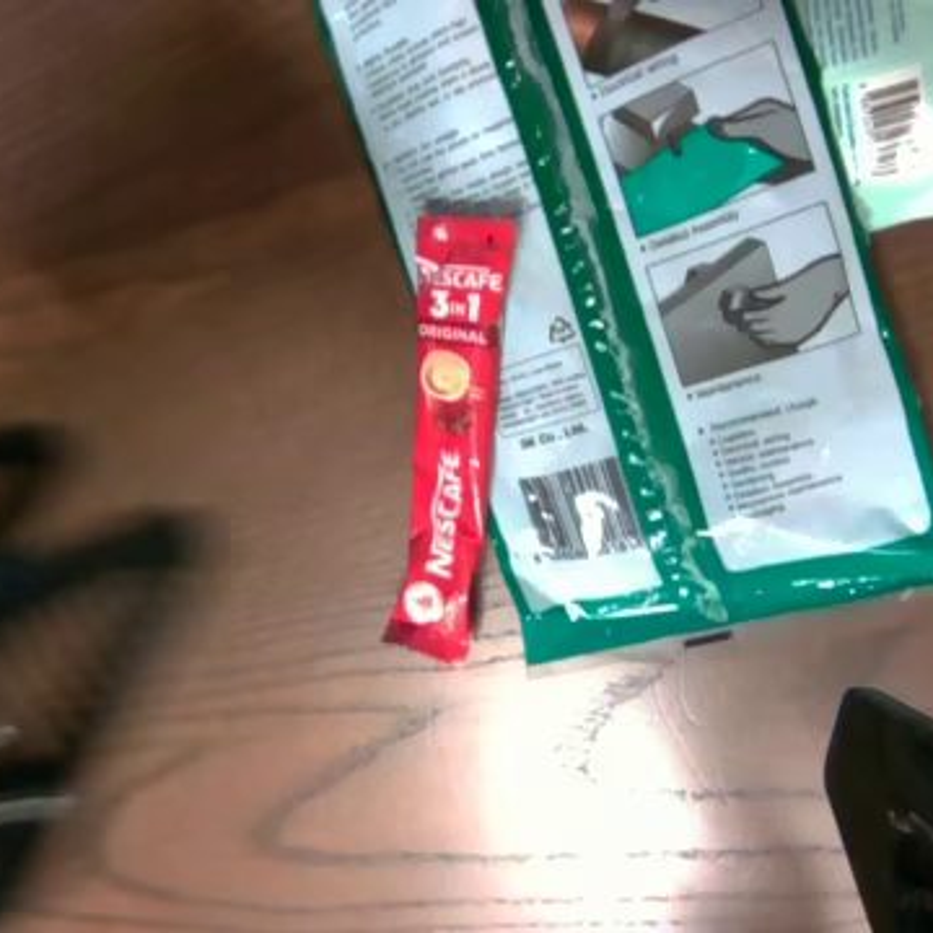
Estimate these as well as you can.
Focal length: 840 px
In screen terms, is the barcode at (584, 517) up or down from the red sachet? down
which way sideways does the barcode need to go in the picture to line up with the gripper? left
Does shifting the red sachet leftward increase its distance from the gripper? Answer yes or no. no
